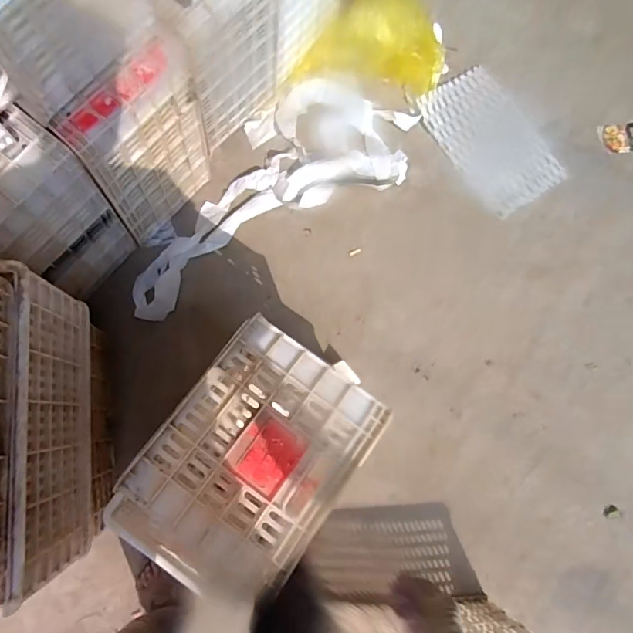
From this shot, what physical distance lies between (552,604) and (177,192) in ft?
4.87

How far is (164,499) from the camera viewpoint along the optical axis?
0.67m

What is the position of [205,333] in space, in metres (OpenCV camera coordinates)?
(-0.308, 0.048, 1.271)

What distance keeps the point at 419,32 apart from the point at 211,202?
730 mm

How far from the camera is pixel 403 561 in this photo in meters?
1.21

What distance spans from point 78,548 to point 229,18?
1102 millimetres

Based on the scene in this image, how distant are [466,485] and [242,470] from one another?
2.721 feet

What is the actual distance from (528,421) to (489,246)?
0.51 metres

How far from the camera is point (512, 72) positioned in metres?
1.53

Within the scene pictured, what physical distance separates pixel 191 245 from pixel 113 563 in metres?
0.87

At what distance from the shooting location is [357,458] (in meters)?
0.73

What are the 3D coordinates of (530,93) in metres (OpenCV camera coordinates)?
(0.644, -0.675, 1.511)

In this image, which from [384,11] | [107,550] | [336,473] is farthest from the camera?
[384,11]

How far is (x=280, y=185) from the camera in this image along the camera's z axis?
1.36 meters

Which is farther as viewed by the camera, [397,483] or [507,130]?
[507,130]

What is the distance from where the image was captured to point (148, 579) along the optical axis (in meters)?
1.11

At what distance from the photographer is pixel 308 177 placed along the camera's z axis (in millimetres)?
1374

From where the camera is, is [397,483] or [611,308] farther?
[611,308]

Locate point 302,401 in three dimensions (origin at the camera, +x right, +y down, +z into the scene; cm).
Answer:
(-2.4, 14.0, 76.6)

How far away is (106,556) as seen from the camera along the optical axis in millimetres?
1140

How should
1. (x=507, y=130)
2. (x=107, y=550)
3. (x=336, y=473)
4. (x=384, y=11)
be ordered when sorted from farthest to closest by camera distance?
(x=507, y=130) > (x=384, y=11) > (x=107, y=550) > (x=336, y=473)

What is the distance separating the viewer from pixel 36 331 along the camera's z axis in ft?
2.37

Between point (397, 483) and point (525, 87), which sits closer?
point (397, 483)
